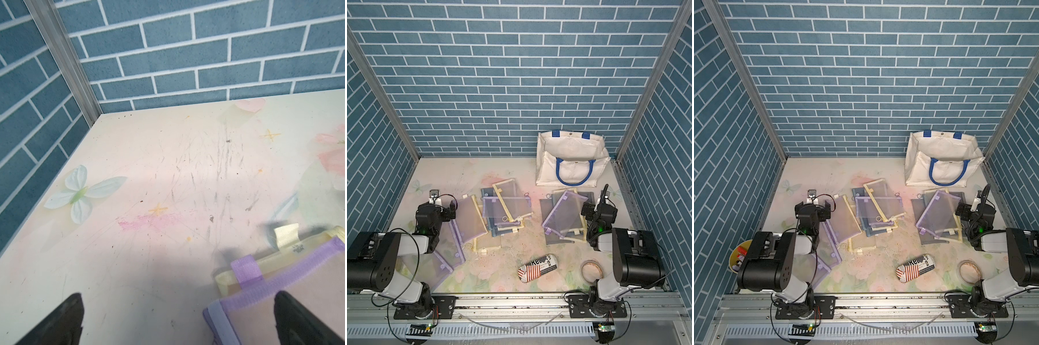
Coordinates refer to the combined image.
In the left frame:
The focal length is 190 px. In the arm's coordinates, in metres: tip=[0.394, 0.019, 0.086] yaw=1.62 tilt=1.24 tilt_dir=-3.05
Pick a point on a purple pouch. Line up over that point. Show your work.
Purple pouch: at (327, 298)
Spot straight below the gripper: (191, 328)
Offset right in the picture ≈ 0.106 m
Offset up in the picture ≈ 0.015 m
Picture right, in the arm's axes = (cos(yaw), sin(yaw)) = (cos(1.62), sin(1.62)) = (-0.049, 0.999)
Picture up, in the arm's axes = (-sin(yaw), cos(yaw)) = (-0.999, -0.049)
Move = offset right * picture right + offset up * picture up = 0.106 * (-0.049, 0.999) + 0.015 * (-0.999, -0.049) = (-0.020, 0.105) m
New position = tip + move = (0.394, 0.019) + (-0.020, 0.105) = (0.374, 0.124) m
Distance to move = sqrt((-0.020)^2 + 0.105^2) = 0.107 m
Lined up already (within 0.02 m)? 0.107 >= 0.02, so no
